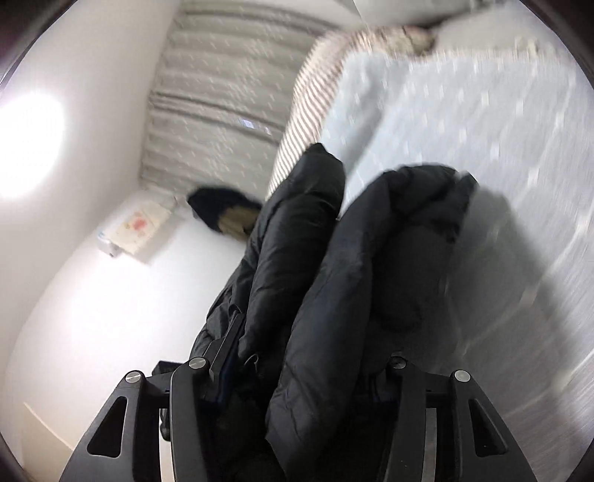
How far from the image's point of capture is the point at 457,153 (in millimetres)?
224

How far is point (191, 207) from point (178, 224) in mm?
267

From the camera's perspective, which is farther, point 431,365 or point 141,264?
point 141,264

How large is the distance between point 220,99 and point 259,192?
1.169 metres

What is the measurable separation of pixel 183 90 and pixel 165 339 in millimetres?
2505

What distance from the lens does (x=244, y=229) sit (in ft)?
8.094

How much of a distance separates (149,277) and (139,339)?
653 mm

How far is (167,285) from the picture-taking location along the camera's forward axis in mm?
1963

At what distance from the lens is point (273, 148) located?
7.065 ft

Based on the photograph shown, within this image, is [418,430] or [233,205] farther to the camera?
[233,205]

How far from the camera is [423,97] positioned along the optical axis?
336mm

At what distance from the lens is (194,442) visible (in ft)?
0.129

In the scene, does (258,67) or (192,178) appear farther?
(192,178)

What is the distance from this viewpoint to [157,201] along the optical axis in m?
2.587

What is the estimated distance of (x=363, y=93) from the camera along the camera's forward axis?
1.719 feet

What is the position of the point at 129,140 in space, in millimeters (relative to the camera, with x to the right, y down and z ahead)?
(-2001, -1438, 1953)

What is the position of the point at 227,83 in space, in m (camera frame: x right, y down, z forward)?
(-0.667, -1.741, 1.696)

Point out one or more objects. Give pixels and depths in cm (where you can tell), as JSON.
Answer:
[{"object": "pale curtain", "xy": [215, 104], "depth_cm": 186.8}, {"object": "jacket", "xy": [356, 282]}, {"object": "dark slipper", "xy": [226, 211], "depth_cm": 242.8}]
